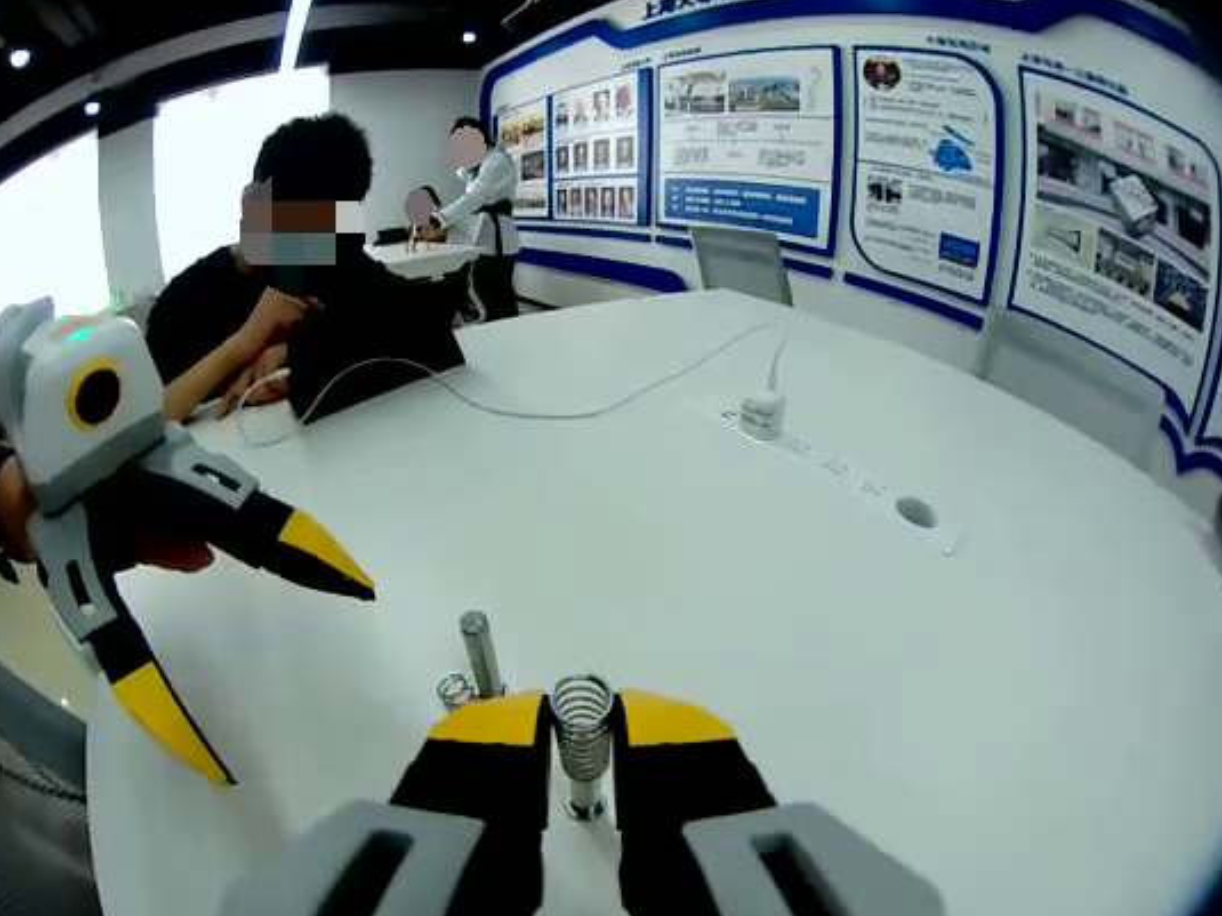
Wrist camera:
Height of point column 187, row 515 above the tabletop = 10 cm
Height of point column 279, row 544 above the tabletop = 9 cm
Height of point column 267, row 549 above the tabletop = 9 cm
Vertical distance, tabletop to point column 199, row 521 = 10 cm
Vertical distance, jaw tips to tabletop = 9 cm
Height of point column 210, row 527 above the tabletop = 10 cm
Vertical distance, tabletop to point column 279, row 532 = 9 cm
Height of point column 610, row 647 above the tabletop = 0 cm
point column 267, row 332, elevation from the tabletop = 9 cm
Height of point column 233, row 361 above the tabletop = 6 cm
